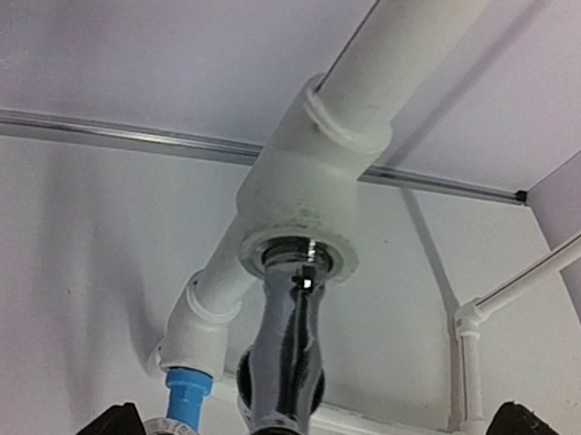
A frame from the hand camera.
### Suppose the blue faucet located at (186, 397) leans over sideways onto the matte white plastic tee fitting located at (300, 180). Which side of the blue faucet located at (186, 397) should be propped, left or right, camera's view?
right

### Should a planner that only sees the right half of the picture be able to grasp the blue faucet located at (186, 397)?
no

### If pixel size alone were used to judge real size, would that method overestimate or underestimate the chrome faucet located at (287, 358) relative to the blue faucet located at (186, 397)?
overestimate

